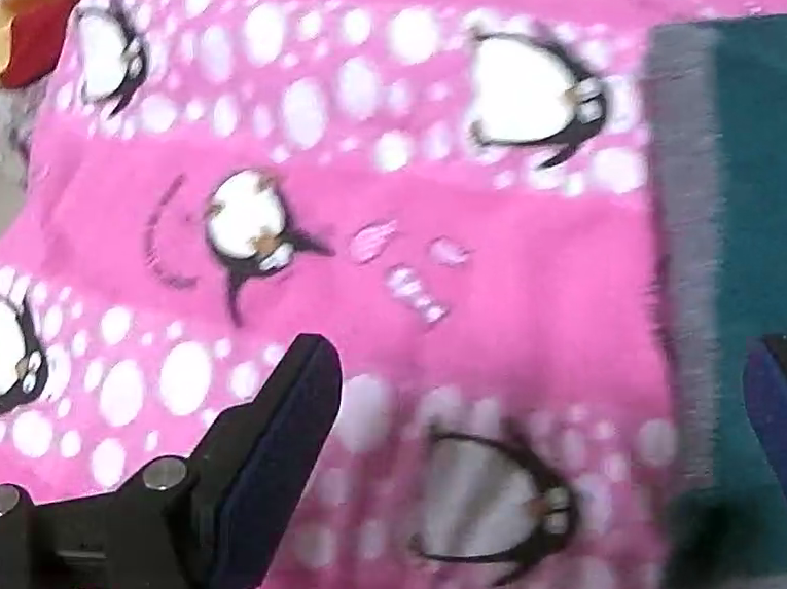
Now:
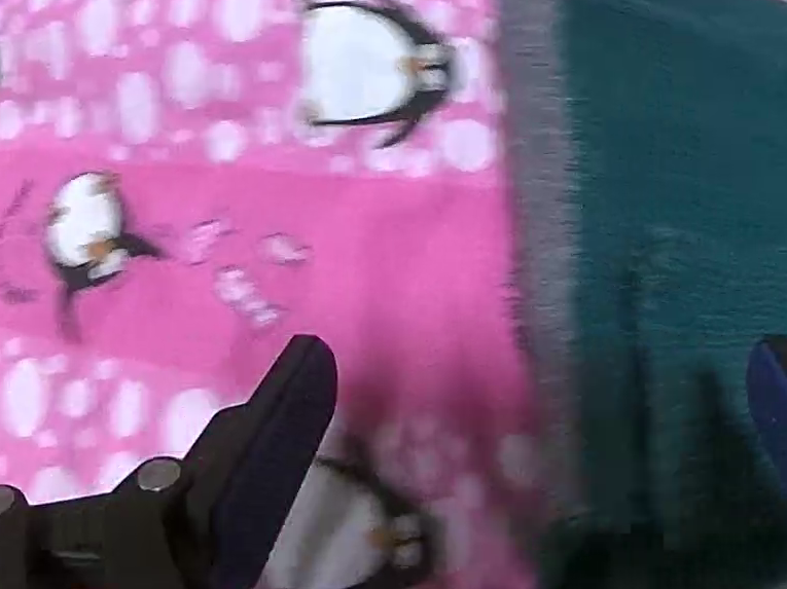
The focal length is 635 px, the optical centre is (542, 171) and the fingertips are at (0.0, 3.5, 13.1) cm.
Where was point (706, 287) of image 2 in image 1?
out of view
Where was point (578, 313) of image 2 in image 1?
[718, 316]
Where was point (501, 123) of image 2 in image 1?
[649, 153]
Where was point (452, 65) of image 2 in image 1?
[607, 99]
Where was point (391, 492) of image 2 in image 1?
[544, 469]
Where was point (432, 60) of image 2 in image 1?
[589, 93]
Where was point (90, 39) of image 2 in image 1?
[253, 46]
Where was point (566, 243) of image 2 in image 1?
[710, 257]
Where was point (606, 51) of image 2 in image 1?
[750, 99]
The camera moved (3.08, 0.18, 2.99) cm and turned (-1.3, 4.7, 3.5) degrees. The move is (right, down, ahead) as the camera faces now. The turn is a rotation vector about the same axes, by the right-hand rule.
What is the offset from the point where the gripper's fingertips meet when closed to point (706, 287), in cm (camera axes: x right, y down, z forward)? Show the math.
In image 1: out of view, so can't triangulate
Estimated depth ≈ 15.9 cm
Right of the camera = (x - centre x) * depth / focal length = (706 - 542) * 15.9 / 635 = 4.1 cm
Down from the camera = (y - centre y) * depth / focal length = (287 - 171) * 15.9 / 635 = 2.9 cm
Offset = (right, down, depth) - fingertips = (4.1, 2.9, 15.9) - (0.0, 3.5, 13.1) = (4.1, -0.6, 2.8) cm
Would closing now pinch that exact spot? no
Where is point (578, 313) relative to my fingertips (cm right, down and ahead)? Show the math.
In image 1: (718, 316)
Lens distortion: too large to triangulate
Estimated depth ≈ 15.9 cm
Right of the camera = (x - centre x) * depth / focal length = (578 - 542) * 15.9 / 635 = 0.9 cm
Down from the camera = (y - centre y) * depth / focal length = (313 - 171) * 15.9 / 635 = 3.6 cm
Offset = (right, down, depth) - fingertips = (0.9, 3.6, 15.9) - (0.0, 3.5, 13.1) = (0.9, 0.1, 2.8) cm
Would closing now pinch that exact spot? no
